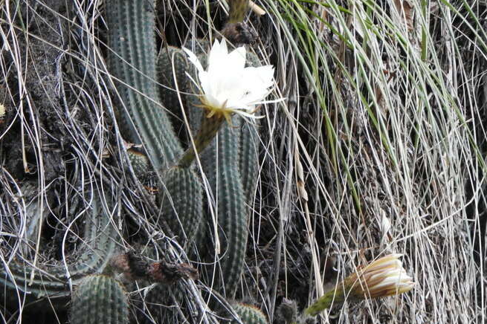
Query: The tan dried flower at <368, 283> — depth? I need it in cm.
Result: 116.7cm
Query: How about the open white flower at <231, 82>, does it exceed 4cm across? Yes or no?
Result: Yes
Query: Distance of the tan dried flower at <368, 283> relative to the open white flower at <231, 82>? I need it in cm.
Result: 28.3cm
Query: How broad is the tan dried flower at <368, 283>? I need it in cm.
Result: 3.6cm
